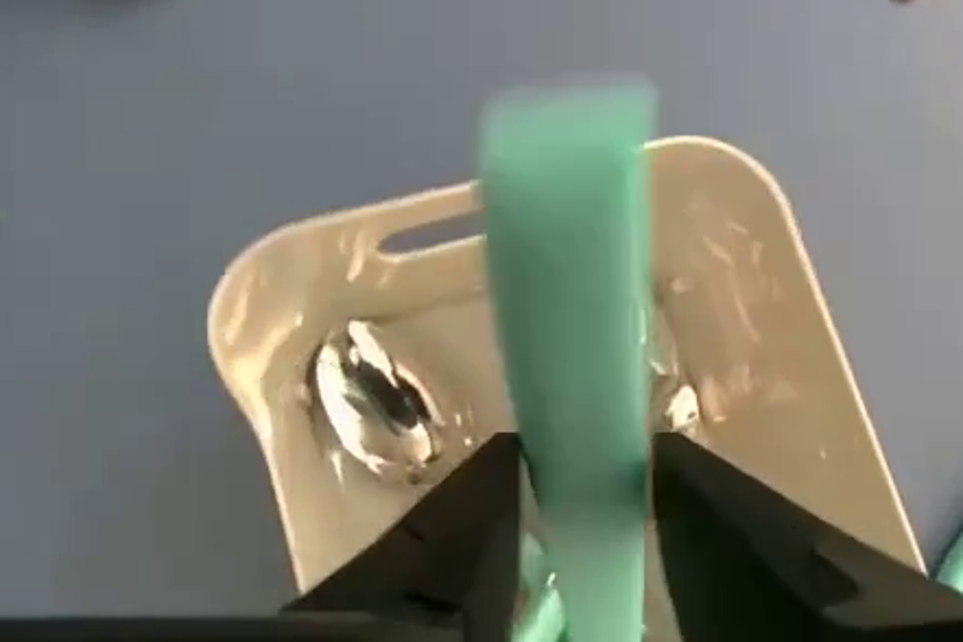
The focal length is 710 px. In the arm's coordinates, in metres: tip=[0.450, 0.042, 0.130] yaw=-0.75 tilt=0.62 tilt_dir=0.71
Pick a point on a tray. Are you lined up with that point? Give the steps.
Tray: pixel (278, 289)
Spot straight below the gripper: (603, 474)
Offset right in the image ≈ -0.066 m
Offset up in the image ≈ 0.046 m
Image right, in the arm's axes = (cos(yaw), sin(yaw)) = (cos(-0.75), sin(-0.75)) = (0.732, -0.682)
Image up, in the arm's axes = (-sin(yaw), cos(yaw)) = (0.682, 0.732)
Move = offset right × image right + offset up × image up = -0.066 × (0.732, -0.682) + 0.046 × (0.682, 0.732) = (-0.017, 0.079) m
Target = tip + move = (0.450, 0.042) + (-0.017, 0.079) = (0.433, 0.121) m
Distance to move = √((-0.017)² + 0.079²) = 0.081 m
Lined up (within 0.02 m)? 0.081 ≥ 0.02, so no
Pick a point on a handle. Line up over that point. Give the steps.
Handle: pixel (573, 335)
Spot straight below the gripper: (603, 474)
Offset right in the image ≈ -0.007 m
Offset up in the image ≈ 0.015 m
Image right, in the arm's axes = (cos(yaw), sin(yaw)) = (cos(-0.75), sin(-0.75)) = (0.732, -0.682)
Image up, in the arm's axes = (-sin(yaw), cos(yaw)) = (0.682, 0.732)
Move = offset right × image right + offset up × image up = -0.007 × (0.732, -0.682) + 0.015 × (0.682, 0.732) = (0.005, 0.016) m
Target = tip + move = (0.450, 0.042) + (0.005, 0.016) = (0.455, 0.058) m
Distance to move = √(0.005² + 0.016²) = 0.017 m
Lined up already (within 0.02 m)? 0.017 < 0.02, so yes
